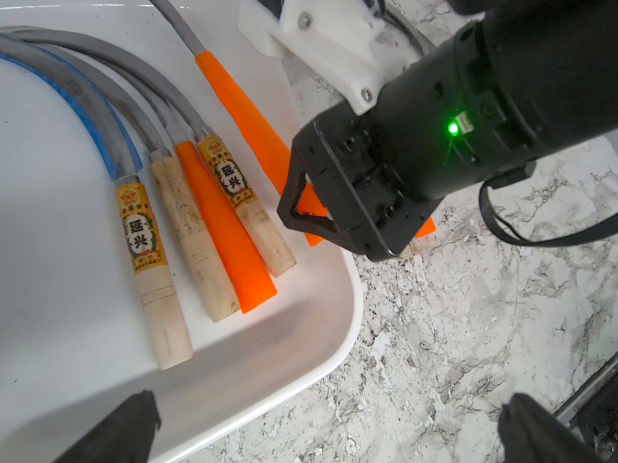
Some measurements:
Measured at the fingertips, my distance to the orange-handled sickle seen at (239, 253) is twenty centimetres.
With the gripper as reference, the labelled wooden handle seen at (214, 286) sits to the left.
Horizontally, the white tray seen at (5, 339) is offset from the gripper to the left.
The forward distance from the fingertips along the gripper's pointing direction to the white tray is eleven centimetres.
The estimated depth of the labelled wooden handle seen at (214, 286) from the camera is twenty-six centimetres.
